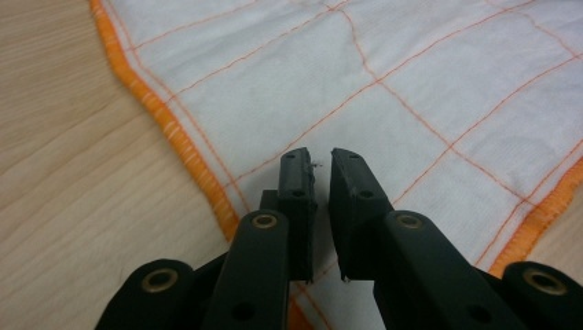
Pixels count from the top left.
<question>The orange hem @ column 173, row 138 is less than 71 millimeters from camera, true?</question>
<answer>No</answer>
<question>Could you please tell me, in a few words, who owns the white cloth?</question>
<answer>Can't tell from the photo.</answer>
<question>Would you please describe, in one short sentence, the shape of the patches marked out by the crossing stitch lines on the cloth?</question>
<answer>The patches are roughly four-sided, like slightly wavy diamonds.</answer>
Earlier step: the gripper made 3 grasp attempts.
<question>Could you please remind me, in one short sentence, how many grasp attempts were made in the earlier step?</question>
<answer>The gripper made 3 grasp attempts.</answer>
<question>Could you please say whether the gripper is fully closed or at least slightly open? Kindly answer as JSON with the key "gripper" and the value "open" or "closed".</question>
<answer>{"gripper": "open"}</answer>
